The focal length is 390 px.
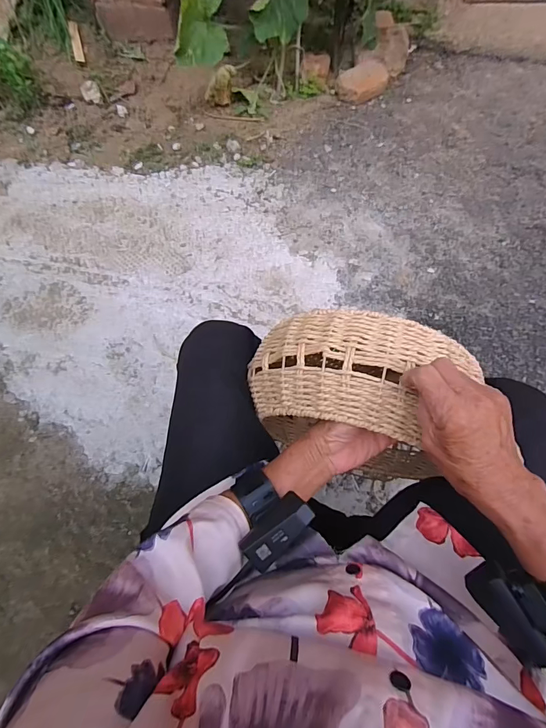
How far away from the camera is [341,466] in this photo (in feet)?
1.359

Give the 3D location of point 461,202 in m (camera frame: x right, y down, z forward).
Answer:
(0.625, -0.534, 1.277)

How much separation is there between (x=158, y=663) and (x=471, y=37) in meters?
2.418

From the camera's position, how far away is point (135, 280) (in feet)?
3.741

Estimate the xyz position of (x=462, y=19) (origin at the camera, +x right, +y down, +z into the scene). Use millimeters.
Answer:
(865, -1572, 1756)

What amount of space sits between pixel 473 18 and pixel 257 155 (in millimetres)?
1355

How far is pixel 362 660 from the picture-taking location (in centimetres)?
24.1

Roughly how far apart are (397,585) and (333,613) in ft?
0.221

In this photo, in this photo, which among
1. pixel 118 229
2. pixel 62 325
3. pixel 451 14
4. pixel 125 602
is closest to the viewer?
pixel 125 602

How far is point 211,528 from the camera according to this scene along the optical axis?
13.67 inches

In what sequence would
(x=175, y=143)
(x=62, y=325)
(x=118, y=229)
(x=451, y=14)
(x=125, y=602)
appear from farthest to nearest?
(x=451, y=14) → (x=175, y=143) → (x=118, y=229) → (x=62, y=325) → (x=125, y=602)

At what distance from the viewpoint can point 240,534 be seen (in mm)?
358

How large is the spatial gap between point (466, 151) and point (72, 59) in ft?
5.729

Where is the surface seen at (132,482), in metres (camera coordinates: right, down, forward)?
(-0.330, 0.279, 0.903)

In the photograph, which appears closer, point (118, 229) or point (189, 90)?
point (118, 229)

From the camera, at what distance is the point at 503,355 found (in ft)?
3.329

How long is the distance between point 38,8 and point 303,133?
4.619ft

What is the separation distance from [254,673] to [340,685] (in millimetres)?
51

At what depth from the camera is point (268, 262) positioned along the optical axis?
45.72 inches

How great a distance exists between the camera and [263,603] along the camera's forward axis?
309 mm

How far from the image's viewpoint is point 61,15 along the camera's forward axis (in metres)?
1.688

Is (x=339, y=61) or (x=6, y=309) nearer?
(x=6, y=309)

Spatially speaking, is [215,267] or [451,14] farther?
[451,14]
